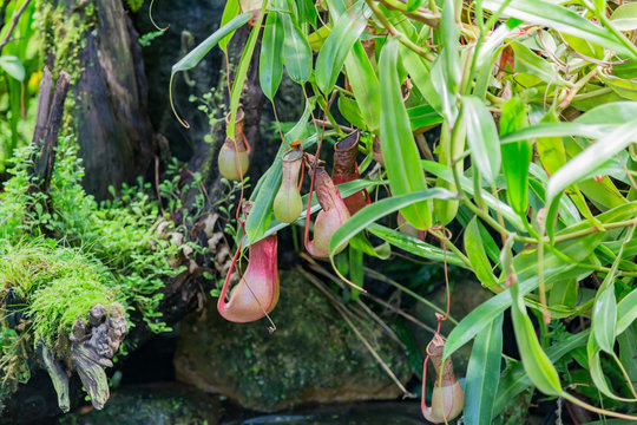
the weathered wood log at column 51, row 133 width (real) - 4.1cm.
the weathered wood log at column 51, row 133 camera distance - 159.2cm.
